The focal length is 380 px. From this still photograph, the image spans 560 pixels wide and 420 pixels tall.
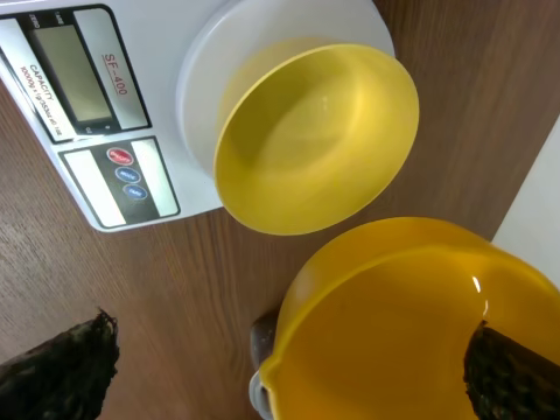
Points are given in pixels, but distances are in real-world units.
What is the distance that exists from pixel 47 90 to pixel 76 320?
0.747ft

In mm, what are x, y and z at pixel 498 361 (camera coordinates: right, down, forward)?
(50, 34, 83)

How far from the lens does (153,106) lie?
0.720 ft

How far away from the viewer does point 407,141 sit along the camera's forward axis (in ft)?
0.730

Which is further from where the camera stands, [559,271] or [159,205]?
[559,271]

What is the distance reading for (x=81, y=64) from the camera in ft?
0.644

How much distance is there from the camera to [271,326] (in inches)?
18.03

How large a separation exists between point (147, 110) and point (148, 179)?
50mm

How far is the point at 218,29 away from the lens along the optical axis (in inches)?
7.54

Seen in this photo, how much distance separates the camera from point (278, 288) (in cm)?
43.3

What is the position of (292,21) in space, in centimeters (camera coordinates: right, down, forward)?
(0.7, -9.9, 19.9)

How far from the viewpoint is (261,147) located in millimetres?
243

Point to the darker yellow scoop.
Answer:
(391, 315)

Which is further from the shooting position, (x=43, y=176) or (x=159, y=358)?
(x=159, y=358)

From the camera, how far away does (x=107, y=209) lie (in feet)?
0.862

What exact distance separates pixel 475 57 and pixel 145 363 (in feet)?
1.499

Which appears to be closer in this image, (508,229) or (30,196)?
(30,196)

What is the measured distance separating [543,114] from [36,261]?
504 mm
